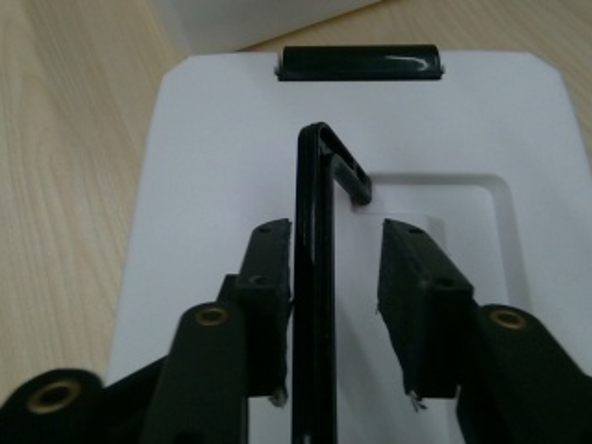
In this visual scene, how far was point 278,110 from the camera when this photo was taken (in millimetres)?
165

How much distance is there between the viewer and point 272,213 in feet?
0.488

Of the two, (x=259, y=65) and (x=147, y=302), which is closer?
(x=147, y=302)

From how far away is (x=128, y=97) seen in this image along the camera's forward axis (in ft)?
0.665

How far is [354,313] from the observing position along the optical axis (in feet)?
0.425

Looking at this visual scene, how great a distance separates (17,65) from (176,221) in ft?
0.481

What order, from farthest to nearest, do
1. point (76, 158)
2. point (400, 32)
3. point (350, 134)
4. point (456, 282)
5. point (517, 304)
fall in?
point (400, 32), point (76, 158), point (350, 134), point (517, 304), point (456, 282)

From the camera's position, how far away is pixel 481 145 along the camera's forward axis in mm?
156

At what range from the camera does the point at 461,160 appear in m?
0.155

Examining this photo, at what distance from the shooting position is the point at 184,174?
15.7 cm

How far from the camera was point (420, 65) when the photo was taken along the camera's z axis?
6.60 inches

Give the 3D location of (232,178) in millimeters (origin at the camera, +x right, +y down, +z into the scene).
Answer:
(-25, -17, 155)

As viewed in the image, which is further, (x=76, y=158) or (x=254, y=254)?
(x=76, y=158)

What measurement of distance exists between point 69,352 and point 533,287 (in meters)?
0.177

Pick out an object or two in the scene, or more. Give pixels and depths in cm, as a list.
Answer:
- black latch (357, 61): 16.8 cm

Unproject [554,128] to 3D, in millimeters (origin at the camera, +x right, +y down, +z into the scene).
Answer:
(102, -37, 157)

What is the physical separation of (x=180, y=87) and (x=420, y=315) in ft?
0.469

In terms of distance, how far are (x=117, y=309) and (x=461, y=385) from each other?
0.115 metres
